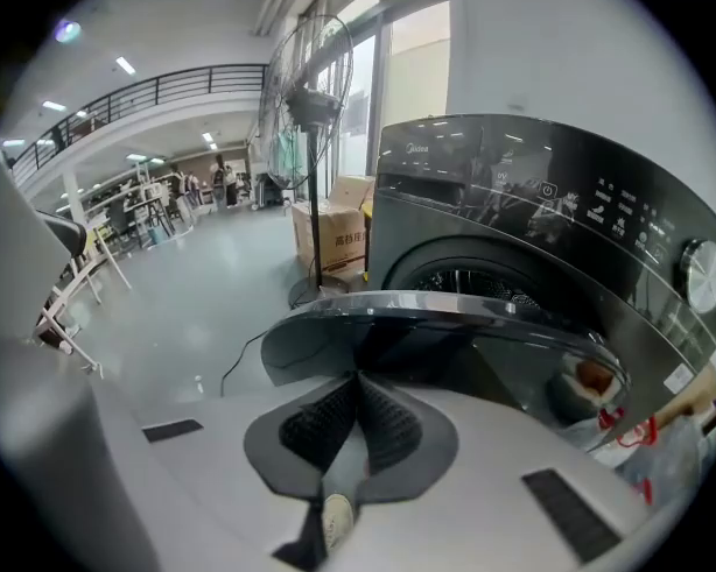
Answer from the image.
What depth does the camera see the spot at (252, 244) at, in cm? 197.1 cm
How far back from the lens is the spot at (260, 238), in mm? 2119 mm
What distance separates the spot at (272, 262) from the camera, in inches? 62.4 in
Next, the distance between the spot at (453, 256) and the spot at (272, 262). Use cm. 165.8 cm
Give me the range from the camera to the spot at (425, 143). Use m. 0.211 m
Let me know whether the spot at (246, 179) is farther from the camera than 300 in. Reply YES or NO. NO
